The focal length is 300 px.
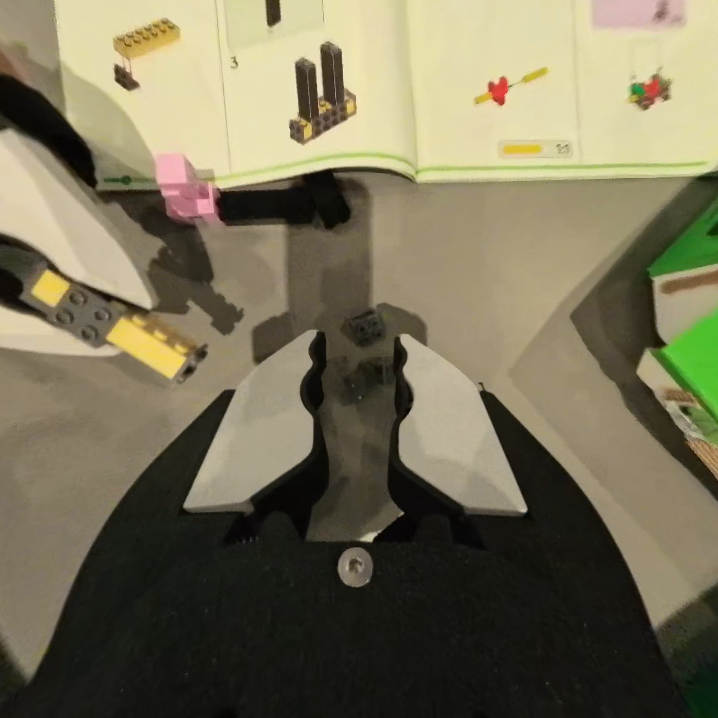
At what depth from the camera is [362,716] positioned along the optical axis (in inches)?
1.43

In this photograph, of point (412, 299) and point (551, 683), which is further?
point (412, 299)

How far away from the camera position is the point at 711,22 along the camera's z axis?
0.186 m

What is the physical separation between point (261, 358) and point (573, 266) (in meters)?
0.199

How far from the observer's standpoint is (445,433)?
0.259 feet

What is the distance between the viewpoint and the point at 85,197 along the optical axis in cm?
9.9

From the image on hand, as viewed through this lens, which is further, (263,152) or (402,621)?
(263,152)

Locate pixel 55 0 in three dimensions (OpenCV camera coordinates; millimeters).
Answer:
(-162, -192, 161)

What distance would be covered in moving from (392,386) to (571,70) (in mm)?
219

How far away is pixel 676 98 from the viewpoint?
18.6cm

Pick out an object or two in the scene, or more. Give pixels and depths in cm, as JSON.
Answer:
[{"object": "assembly", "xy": [116, 334], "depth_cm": 10.2}, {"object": "open instruction booklet", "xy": [388, 97], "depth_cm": 16.2}]

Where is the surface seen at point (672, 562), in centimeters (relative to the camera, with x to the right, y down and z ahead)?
(20.4, 13.3, 19.6)

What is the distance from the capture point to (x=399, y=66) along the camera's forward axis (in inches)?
6.50

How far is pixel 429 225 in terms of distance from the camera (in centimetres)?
18.0

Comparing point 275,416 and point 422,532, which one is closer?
point 422,532

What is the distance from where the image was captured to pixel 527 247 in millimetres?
185

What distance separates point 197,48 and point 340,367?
0.631ft

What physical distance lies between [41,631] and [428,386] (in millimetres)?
260
